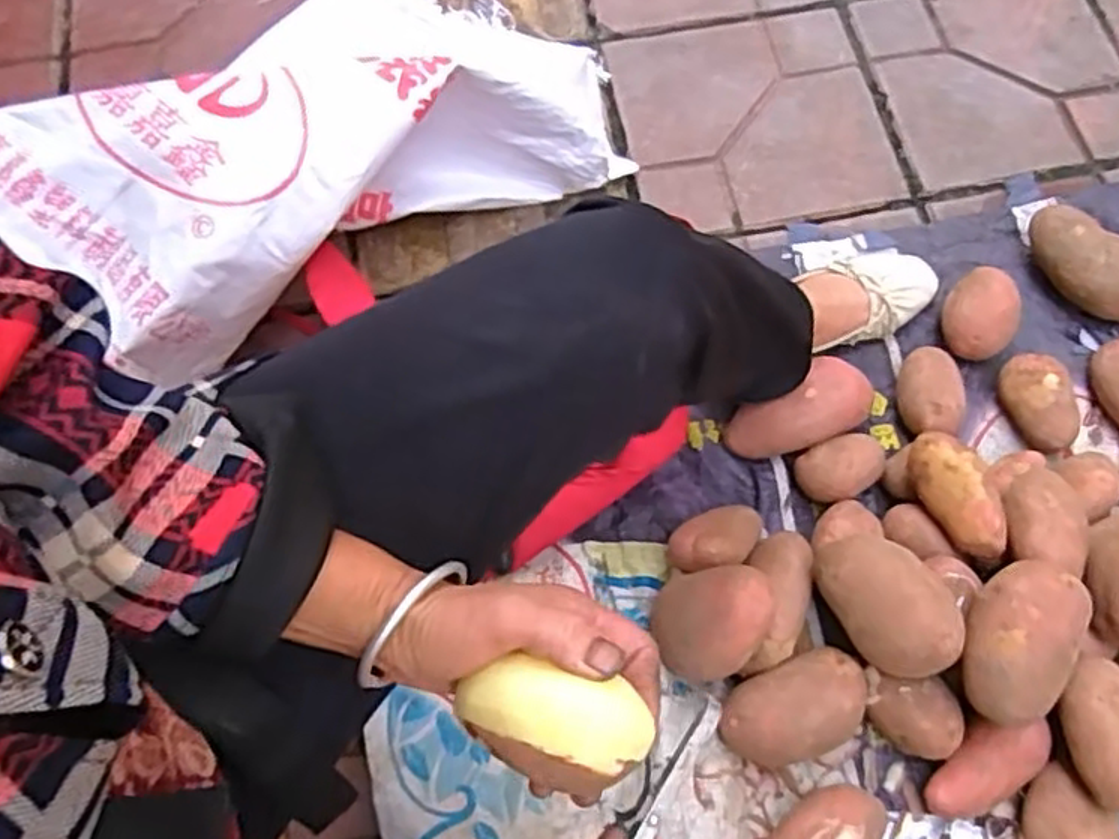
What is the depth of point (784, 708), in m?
0.693
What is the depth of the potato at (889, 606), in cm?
72.0
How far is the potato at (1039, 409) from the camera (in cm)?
85.0
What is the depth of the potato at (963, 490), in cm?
76.9
